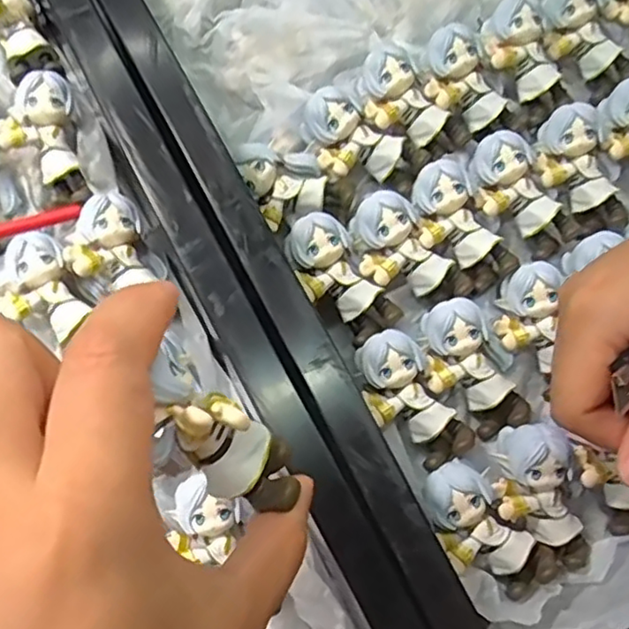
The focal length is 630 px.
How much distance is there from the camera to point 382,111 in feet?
1.02

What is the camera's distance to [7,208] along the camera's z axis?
30.9cm

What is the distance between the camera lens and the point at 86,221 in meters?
0.28

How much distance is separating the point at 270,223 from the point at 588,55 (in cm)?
18.9

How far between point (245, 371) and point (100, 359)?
10.5cm

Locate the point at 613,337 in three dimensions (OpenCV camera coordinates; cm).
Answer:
(9.6, 0.8, 20.1)

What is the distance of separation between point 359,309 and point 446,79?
12.8cm

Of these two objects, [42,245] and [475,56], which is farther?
[475,56]

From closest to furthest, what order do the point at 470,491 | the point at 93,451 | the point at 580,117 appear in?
the point at 93,451, the point at 470,491, the point at 580,117

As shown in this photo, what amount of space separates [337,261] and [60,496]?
19.1cm

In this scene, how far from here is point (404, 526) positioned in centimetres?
21.2

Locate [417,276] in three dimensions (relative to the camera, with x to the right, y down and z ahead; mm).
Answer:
(48, -17, 295)

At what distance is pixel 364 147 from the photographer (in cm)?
30.8

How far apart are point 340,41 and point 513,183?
0.12 meters

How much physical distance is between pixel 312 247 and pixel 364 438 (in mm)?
99

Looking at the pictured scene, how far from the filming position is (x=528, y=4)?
0.32 metres

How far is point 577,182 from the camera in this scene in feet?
1.04

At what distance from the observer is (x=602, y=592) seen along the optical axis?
0.25 m

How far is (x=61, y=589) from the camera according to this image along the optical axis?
11.0cm

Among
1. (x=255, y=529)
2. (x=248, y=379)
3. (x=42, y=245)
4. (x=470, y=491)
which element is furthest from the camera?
(x=42, y=245)

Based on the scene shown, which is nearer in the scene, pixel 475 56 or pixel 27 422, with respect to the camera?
pixel 27 422

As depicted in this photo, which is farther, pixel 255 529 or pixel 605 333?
pixel 605 333

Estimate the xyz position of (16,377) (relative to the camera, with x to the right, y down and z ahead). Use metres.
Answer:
(-0.061, 0.013, 0.129)
